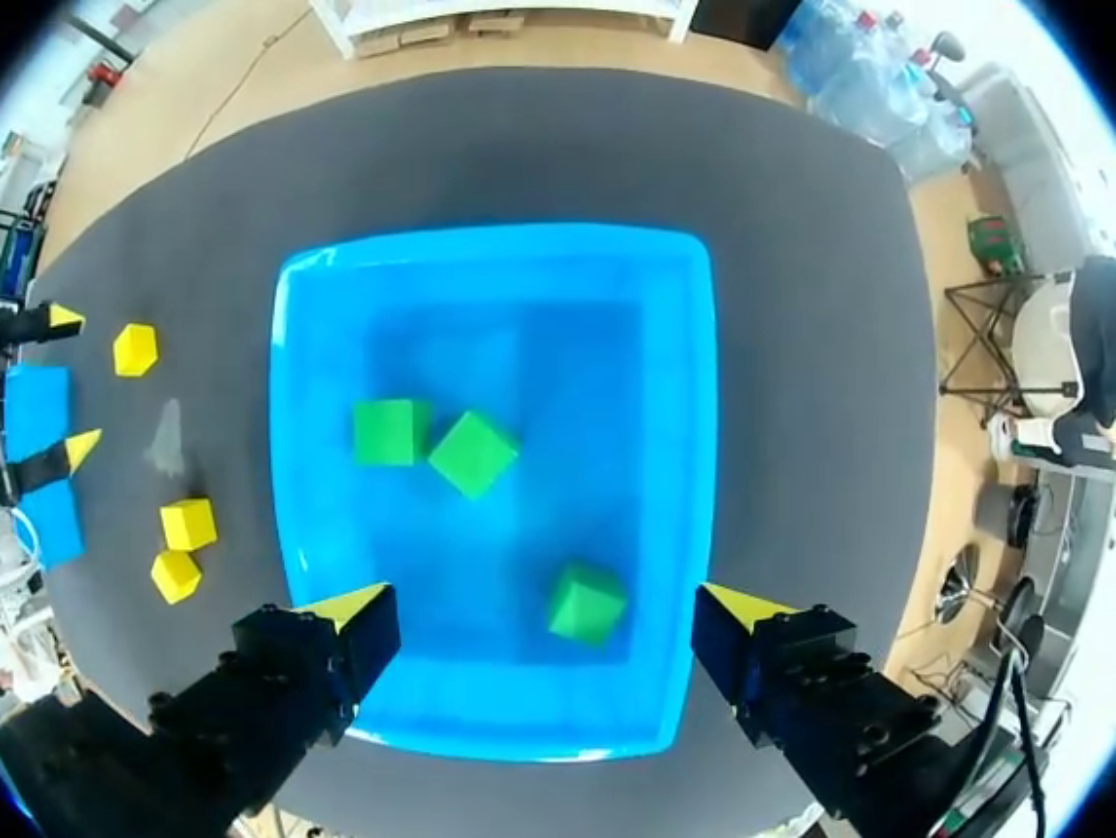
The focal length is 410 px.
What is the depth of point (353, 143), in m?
0.19
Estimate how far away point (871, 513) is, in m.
0.22
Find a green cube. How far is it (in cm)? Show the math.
Pixel: (476, 451)
Endpoints: (449, 481), (496, 428)
Size in pixels = √((496 − 449)² + (481 − 428)²) = 71 px
Actual size ≈ 3.1 cm
Depth = focal length × actual size / size in pixels = 410 × 3.1 / 71 = 17.9 cm
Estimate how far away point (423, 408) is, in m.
0.19
